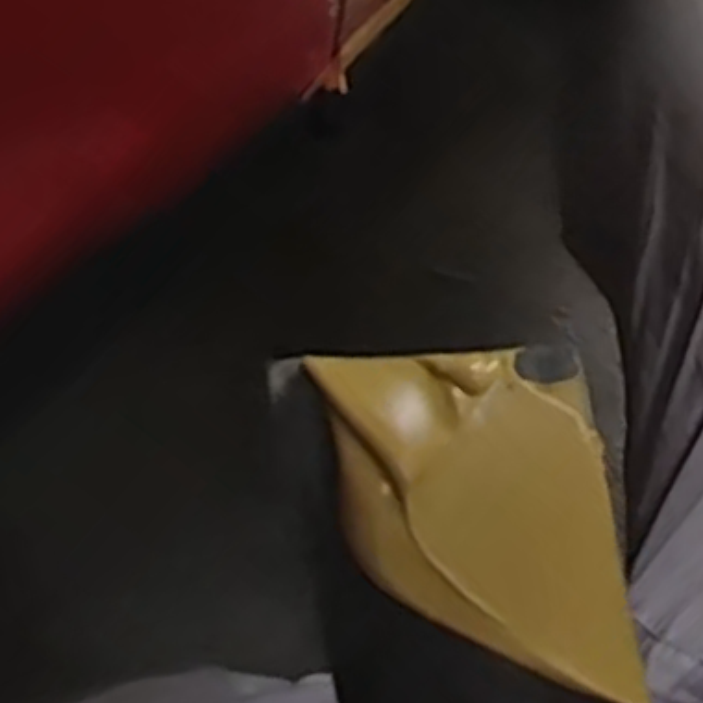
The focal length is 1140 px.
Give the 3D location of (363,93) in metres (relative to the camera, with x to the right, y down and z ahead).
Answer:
(0.009, -0.184, 0.804)

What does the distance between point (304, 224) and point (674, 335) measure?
322mm

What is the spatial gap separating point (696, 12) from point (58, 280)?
0.39m

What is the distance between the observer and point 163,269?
0.71 meters

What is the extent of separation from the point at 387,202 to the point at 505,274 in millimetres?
100

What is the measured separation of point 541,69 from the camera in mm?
828

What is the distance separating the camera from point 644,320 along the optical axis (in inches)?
20.77

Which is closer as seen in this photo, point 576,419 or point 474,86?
point 576,419

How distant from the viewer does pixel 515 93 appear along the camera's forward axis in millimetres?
829

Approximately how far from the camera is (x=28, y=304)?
674 mm

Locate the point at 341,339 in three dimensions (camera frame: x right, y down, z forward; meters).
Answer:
(-0.005, -0.009, 0.753)

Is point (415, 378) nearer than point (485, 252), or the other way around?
point (415, 378)

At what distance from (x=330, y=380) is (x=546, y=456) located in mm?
54

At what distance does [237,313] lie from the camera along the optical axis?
0.73m

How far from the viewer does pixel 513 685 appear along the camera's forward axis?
0.904 ft

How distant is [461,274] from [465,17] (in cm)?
19.2

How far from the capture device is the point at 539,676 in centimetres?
27.2

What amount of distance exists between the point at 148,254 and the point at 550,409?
47.3cm

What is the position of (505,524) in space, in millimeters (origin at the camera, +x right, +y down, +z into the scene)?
(37, 40, 269)

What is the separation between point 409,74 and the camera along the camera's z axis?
2.661 feet

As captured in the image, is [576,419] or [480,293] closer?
[576,419]
